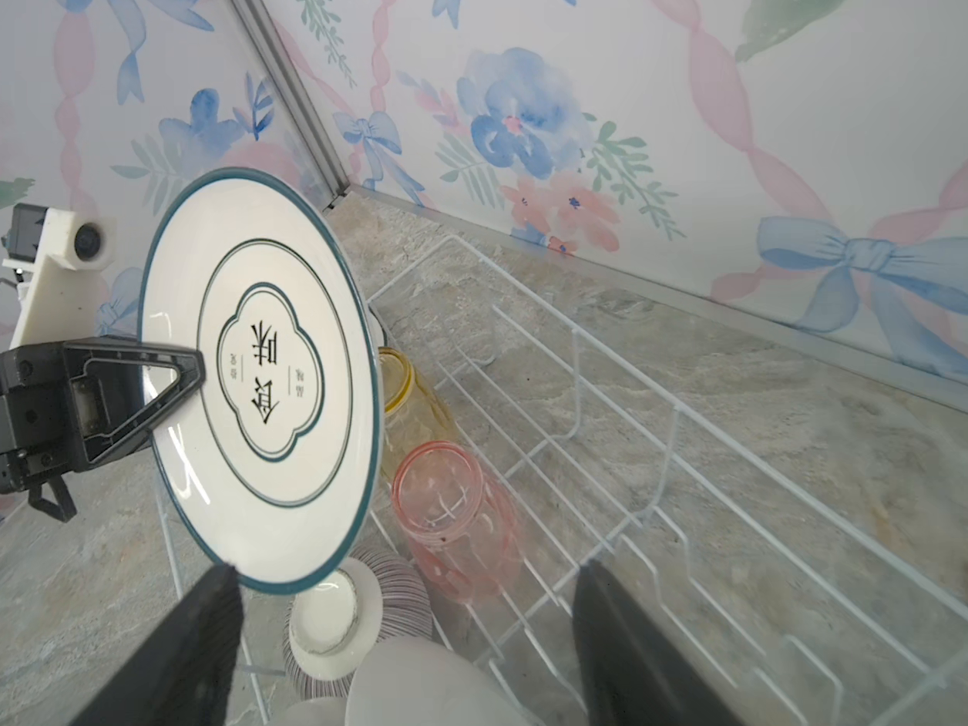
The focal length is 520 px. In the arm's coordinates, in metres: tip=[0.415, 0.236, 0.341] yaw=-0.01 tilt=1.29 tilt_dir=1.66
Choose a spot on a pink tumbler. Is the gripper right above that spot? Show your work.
Pink tumbler: pixel (453, 504)
Spot straight below the gripper: below the picture
Error right in the picture ~ -0.038 m
Error up in the picture ~ 0.120 m
Picture right, in the arm's axes = (cos(yaw), sin(yaw)) = (cos(-0.01), sin(-0.01)) = (1.000, -0.010)
Picture up, in the arm's axes = (-sin(yaw), cos(yaw)) = (0.010, 1.000)
Move = error right * picture right + error up * picture up = -0.038 * (1.000, -0.010) + 0.120 * (0.010, 1.000) = (-0.037, 0.120) m
Target = tip + move = (0.415, 0.236) + (-0.037, 0.120) = (0.378, 0.356) m
Distance to move = sqrt((-0.037)**2 + 0.120**2) = 0.126 m
Lined up (within 0.02 m)? 0.126 >= 0.02, so no
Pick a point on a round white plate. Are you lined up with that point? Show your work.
Round white plate: pixel (268, 449)
Spot straight below the gripper: below the picture
Error right in the picture ~ -0.096 m
Error up in the picture ~ 0.097 m
Picture right, in the arm's axes = (cos(yaw), sin(yaw)) = (cos(-0.01), sin(-0.01)) = (1.000, -0.010)
Picture up, in the arm's axes = (-sin(yaw), cos(yaw)) = (0.010, 1.000)
Move = error right * picture right + error up * picture up = -0.096 * (1.000, -0.010) + 0.097 * (0.010, 1.000) = (-0.095, 0.098) m
Target = tip + move = (0.415, 0.236) + (-0.095, 0.098) = (0.320, 0.334) m
Distance to move = sqrt((-0.095)**2 + 0.098**2) = 0.136 m
Lined up (within 0.02 m)? 0.136 >= 0.02, so no
